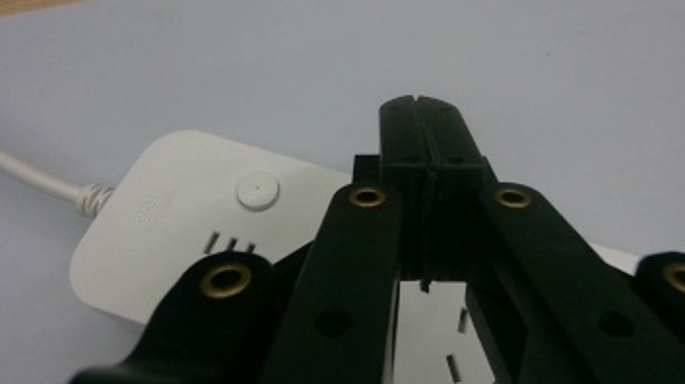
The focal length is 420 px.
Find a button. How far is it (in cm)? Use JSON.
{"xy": [259, 191], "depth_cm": 14.7}
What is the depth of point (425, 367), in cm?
12.7
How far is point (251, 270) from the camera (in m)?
0.06
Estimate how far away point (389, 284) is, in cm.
5.8
